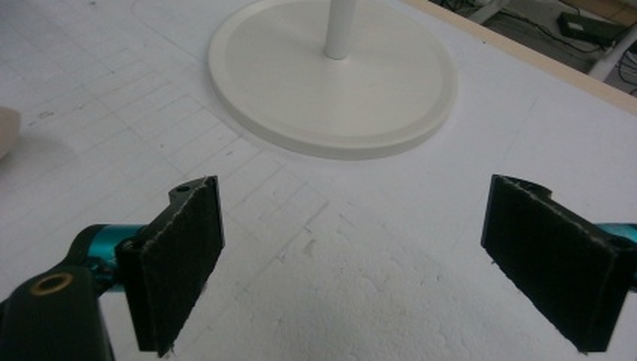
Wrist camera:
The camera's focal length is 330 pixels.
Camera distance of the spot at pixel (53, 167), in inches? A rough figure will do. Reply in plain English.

The range from the camera to the spot at pixel (53, 167) is 8 inches.

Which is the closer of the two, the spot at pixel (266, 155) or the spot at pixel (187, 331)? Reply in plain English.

Between the spot at pixel (266, 155) and the spot at pixel (187, 331), the one closer to the camera is the spot at pixel (187, 331).

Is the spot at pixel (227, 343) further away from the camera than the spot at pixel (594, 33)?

no

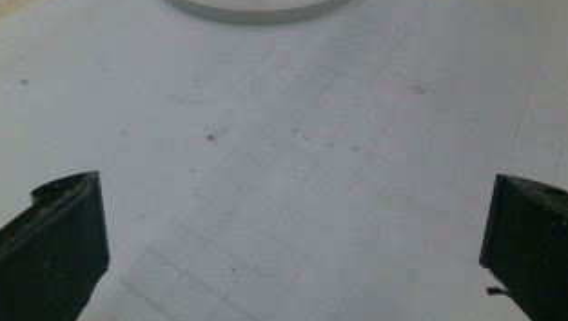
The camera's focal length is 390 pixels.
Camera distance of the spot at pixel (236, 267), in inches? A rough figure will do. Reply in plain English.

The range from the camera to the spot at pixel (236, 267) is 7 inches.

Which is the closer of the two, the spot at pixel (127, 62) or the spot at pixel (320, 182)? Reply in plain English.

Between the spot at pixel (127, 62) and the spot at pixel (320, 182), the one closer to the camera is the spot at pixel (320, 182).

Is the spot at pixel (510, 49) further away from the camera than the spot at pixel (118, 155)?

yes

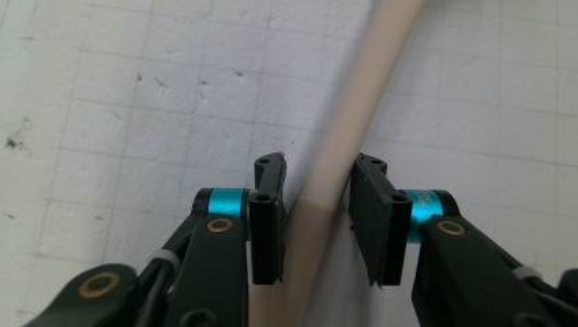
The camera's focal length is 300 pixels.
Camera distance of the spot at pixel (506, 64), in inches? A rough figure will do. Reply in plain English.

The range from the camera to the spot at pixel (506, 64) is 5 inches.

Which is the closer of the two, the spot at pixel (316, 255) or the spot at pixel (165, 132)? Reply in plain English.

Between the spot at pixel (316, 255) and the spot at pixel (165, 132), the one closer to the camera is the spot at pixel (316, 255).

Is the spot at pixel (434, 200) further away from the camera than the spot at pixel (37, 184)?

no

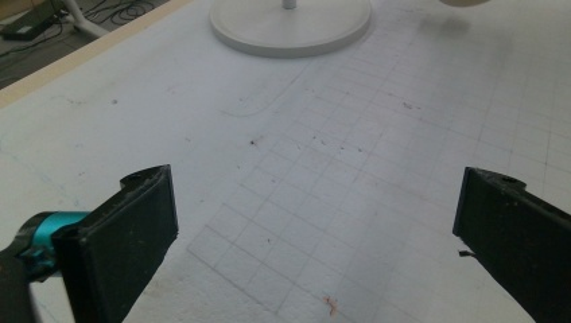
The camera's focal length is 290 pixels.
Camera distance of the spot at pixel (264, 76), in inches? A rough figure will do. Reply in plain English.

The range from the camera to the spot at pixel (264, 76) is 12 inches.

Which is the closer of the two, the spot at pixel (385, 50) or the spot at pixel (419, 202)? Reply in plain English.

Between the spot at pixel (385, 50) and the spot at pixel (419, 202), the one closer to the camera is the spot at pixel (419, 202).

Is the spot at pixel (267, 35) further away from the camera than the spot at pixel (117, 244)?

yes

